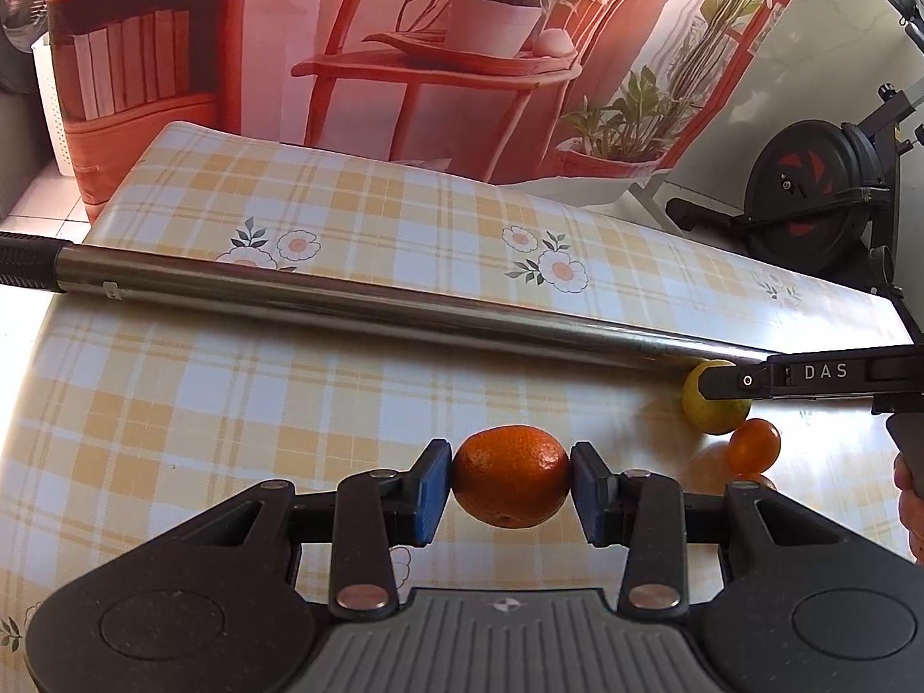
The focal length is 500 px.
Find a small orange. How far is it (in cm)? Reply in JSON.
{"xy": [508, 473], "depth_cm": 13.4}
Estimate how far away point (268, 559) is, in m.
0.065
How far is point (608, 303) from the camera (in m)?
0.345
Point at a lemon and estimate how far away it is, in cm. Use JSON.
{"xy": [714, 416], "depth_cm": 27.8}
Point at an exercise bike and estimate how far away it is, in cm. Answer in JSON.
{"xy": [823, 180], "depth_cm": 107.1}
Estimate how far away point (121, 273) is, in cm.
20.2
